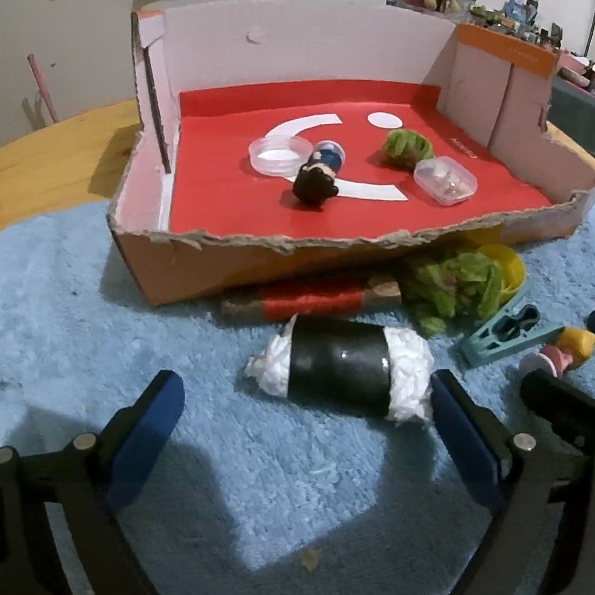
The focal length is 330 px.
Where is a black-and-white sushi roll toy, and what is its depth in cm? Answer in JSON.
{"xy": [363, 367], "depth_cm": 10.6}
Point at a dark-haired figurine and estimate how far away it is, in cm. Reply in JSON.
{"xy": [316, 178], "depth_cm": 16.0}
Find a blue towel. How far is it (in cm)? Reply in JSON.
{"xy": [35, 333], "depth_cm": 12.0}
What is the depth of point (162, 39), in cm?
18.3
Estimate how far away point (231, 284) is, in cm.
12.7
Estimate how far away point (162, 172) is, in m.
0.186
